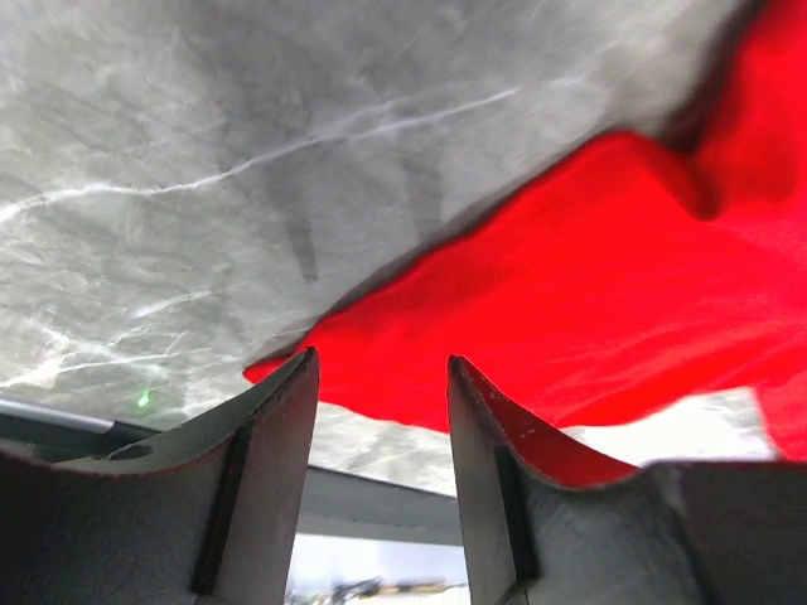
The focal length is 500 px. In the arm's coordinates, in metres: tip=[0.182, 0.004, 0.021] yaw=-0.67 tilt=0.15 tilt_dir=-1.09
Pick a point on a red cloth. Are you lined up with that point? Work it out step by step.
Red cloth: pixel (603, 303)
Going straight down, the gripper lands at: (376, 314)
Gap right in the image ≈ 0.076 m
Gap up in the image ≈ -0.001 m
Image right, in the arm's axes = (cos(yaw), sin(yaw)) = (cos(-0.67), sin(-0.67)) = (0.784, -0.621)
Image up, in the arm's axes = (-sin(yaw), cos(yaw)) = (0.621, 0.784)
Move = gap right × image right + gap up × image up = 0.076 × (0.784, -0.621) + (-0.001) × (0.621, 0.784) = (0.059, -0.048) m
New position = tip + move = (0.182, 0.004) + (0.059, -0.048) = (0.241, -0.044) m
Length of the move = √(0.059² + (-0.048)²) = 0.076 m
Lined up (within 0.02 m)? 0.076 ≥ 0.02, so no
